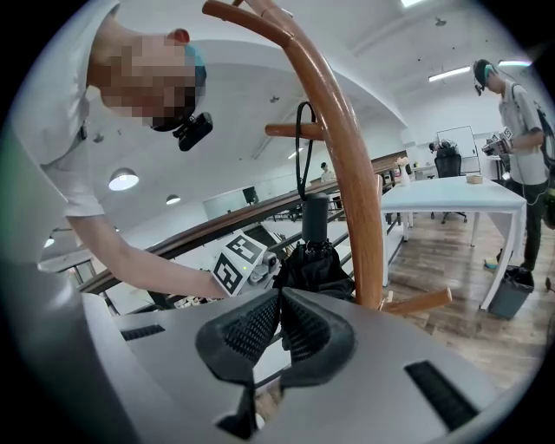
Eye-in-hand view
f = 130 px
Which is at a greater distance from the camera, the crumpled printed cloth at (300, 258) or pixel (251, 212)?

I'd need a view that shows the crumpled printed cloth, and this one doesn't.

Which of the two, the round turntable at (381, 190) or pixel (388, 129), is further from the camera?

I don't see any round turntable in this image.

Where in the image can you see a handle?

(315, 218)

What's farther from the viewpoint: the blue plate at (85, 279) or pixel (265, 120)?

I can't spot any blue plate.

